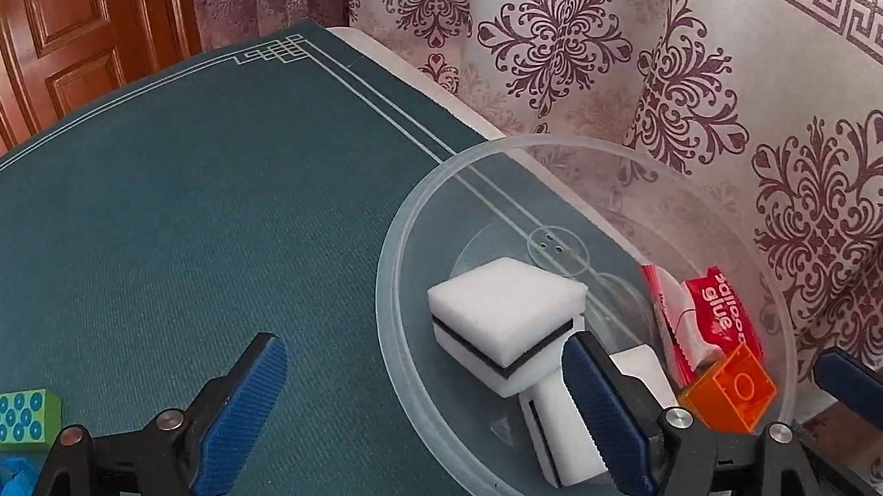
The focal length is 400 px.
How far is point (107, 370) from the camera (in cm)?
14.1
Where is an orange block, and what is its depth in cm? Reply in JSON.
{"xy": [733, 392], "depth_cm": 11.6}
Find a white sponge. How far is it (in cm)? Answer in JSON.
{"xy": [504, 316], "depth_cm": 13.0}
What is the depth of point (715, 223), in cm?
20.7
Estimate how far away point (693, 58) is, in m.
0.180
